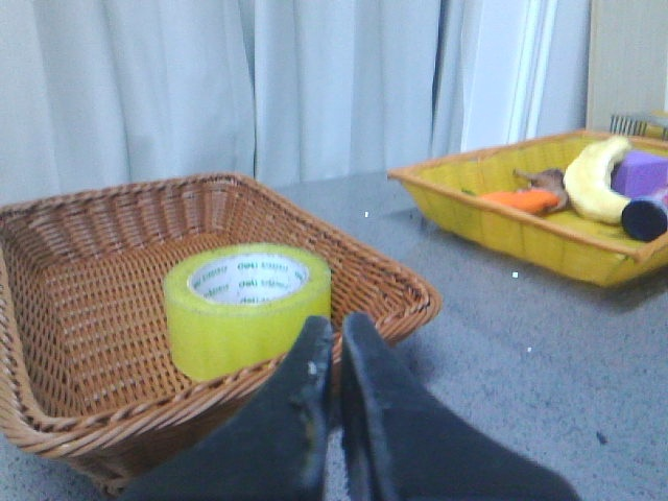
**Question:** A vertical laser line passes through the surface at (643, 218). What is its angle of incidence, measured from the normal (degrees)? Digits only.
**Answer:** 83

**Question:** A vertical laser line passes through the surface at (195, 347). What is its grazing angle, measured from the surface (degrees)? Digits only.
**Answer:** 0

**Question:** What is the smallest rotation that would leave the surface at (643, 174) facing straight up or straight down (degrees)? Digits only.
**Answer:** 88

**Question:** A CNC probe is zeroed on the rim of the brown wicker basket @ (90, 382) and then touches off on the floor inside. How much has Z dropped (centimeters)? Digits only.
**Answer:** 5.9

